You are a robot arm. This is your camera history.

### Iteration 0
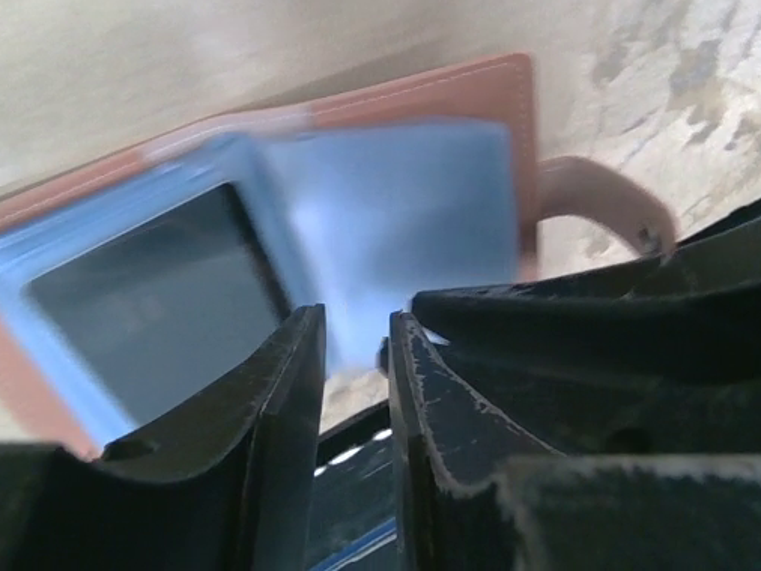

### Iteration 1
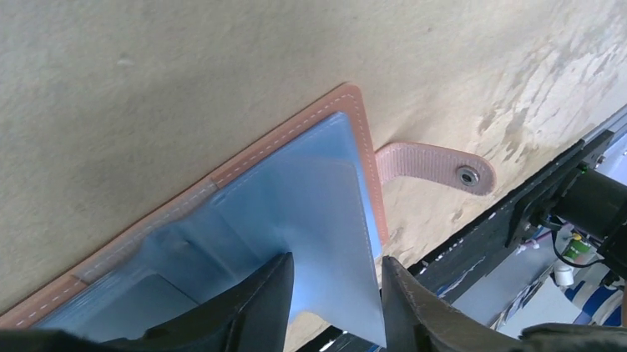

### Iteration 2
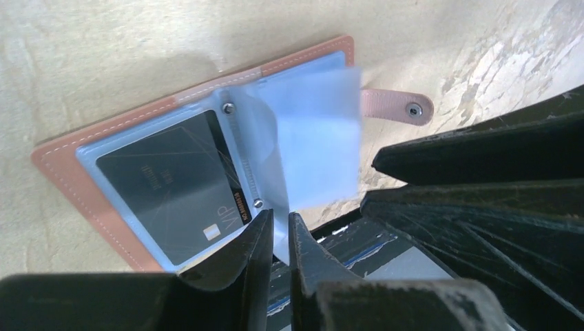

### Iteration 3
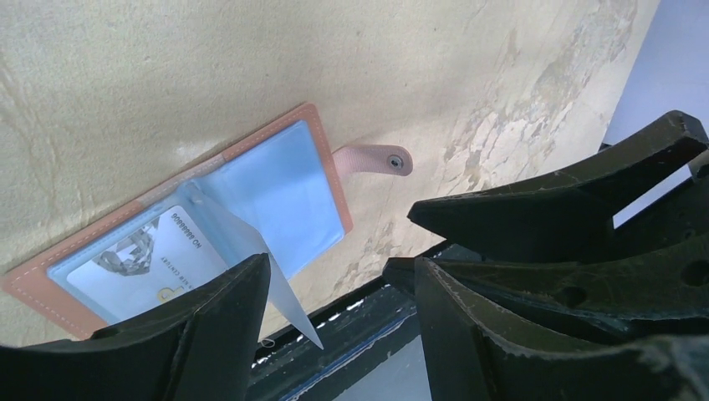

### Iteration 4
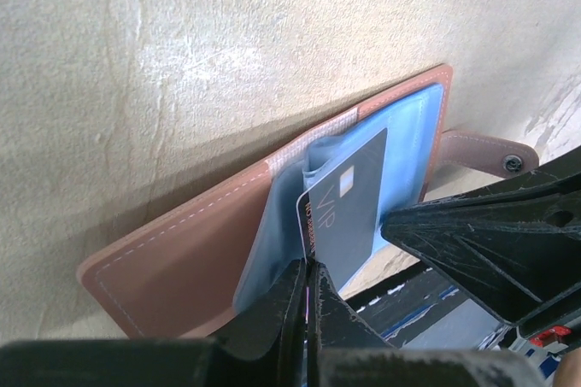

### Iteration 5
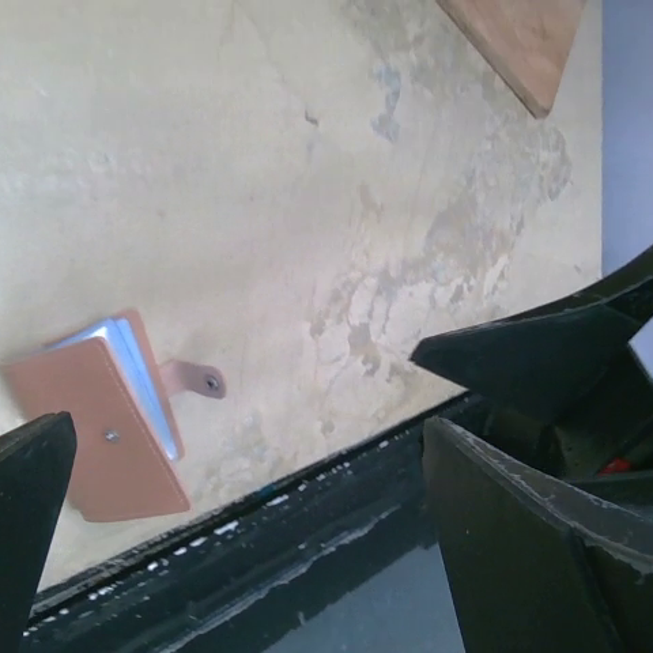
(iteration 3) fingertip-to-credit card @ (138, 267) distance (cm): 10
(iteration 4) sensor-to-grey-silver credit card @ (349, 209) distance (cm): 16
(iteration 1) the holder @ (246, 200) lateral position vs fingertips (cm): 3 left
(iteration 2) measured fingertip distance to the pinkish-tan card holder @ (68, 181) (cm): 10
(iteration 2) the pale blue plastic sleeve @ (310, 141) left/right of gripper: right
